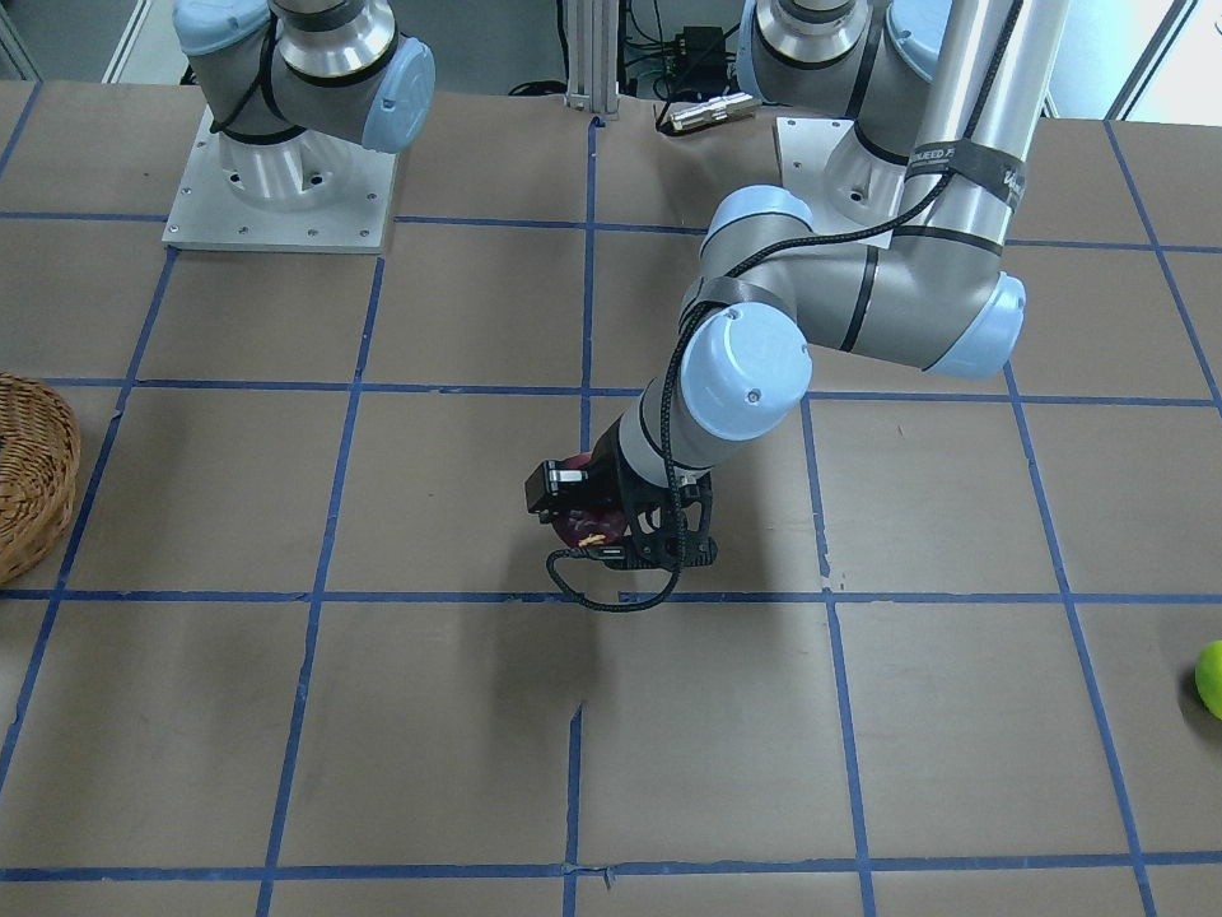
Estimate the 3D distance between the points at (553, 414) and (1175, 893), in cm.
71.8
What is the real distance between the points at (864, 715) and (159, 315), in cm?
86.5
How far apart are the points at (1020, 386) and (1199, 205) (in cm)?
42.3
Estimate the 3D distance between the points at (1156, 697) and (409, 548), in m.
0.725
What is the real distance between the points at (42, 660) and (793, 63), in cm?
93.0
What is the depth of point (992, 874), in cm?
74.5
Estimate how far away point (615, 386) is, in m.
0.977
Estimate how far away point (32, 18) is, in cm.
250.0
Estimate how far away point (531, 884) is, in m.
0.723
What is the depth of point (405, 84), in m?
0.891
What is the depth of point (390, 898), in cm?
71.7
